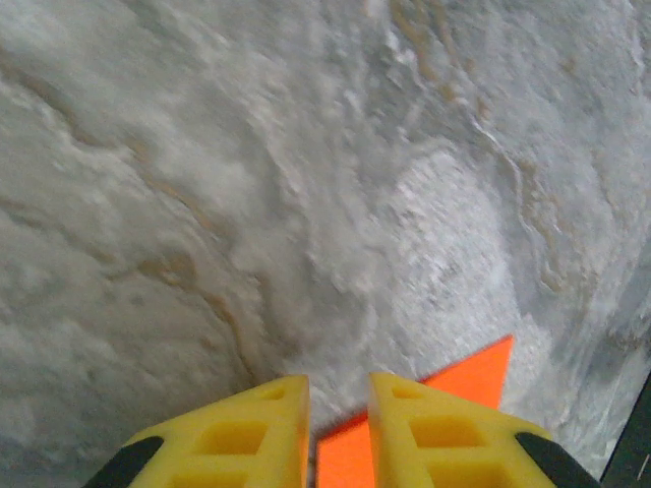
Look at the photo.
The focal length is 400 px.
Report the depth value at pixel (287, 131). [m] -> 0.08
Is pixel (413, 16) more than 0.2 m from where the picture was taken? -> No.
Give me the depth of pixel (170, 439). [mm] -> 63
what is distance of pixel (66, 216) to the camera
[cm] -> 6
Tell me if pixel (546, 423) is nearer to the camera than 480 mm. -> Yes.
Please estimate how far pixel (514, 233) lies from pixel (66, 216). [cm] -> 13
